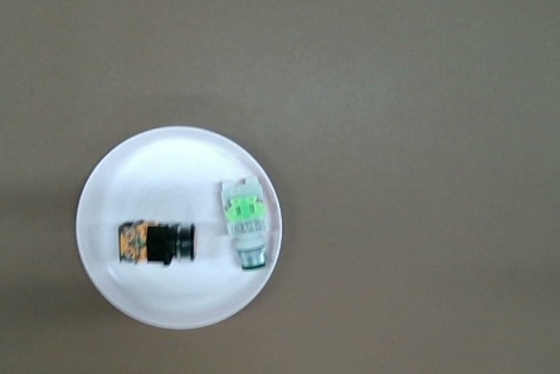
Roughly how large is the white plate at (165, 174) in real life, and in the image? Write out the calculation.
Real size ≈ 18.3 cm
Opposite edges: (77, 227), (281, 227)
Size in the image = 281 - 77 = 204 px
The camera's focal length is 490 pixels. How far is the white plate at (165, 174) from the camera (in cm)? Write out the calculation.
Depth = focal length · real size / size in the image = 490 · 18.3 / 204 = 44.0 cm
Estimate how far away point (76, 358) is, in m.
0.470
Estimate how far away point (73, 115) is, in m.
0.429
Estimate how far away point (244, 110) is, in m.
0.439
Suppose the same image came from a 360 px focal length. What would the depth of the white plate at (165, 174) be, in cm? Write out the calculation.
Depth = focal length · real size / size in the image = 360 · 18.3 / 204 = 32.3 cm
